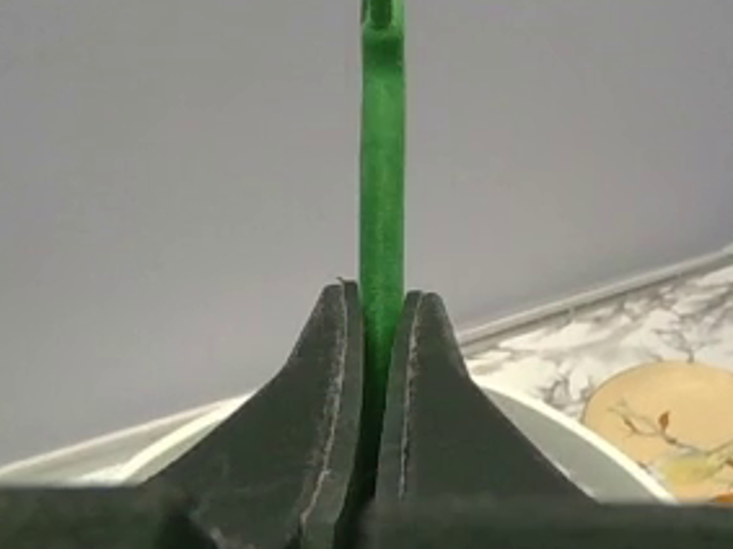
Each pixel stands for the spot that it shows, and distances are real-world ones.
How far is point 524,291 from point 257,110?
1.275ft

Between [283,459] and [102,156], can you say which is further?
[102,156]

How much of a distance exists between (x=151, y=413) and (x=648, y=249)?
1.843 feet

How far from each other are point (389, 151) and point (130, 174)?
2.252ft

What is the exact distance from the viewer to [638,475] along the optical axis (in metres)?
0.681

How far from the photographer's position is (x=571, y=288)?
1100mm

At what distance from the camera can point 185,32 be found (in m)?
0.752

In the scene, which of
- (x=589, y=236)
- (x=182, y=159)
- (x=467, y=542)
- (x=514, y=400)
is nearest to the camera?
(x=467, y=542)

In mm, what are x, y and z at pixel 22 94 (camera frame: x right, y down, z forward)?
(-244, -129, 729)

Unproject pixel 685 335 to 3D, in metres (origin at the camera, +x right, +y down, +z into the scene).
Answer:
(0.332, 0.063, 1.046)

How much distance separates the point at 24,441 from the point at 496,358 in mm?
440

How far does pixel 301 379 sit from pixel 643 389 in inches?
35.44

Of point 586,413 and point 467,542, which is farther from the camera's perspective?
point 586,413

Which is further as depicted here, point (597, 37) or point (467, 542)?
point (597, 37)

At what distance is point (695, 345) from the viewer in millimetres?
1034

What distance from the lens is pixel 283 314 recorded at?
948 mm

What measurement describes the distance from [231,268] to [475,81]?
269mm

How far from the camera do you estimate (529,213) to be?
1009 millimetres

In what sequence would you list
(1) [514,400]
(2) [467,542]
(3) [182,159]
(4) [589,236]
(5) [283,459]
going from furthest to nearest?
(4) [589,236]
(3) [182,159]
(1) [514,400]
(5) [283,459]
(2) [467,542]

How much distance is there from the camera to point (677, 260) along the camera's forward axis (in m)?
1.155

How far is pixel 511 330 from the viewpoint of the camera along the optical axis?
1.053m

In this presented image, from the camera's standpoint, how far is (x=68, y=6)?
2.319 feet

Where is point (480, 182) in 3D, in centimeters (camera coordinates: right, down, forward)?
(10.9, -8.8, 95.9)
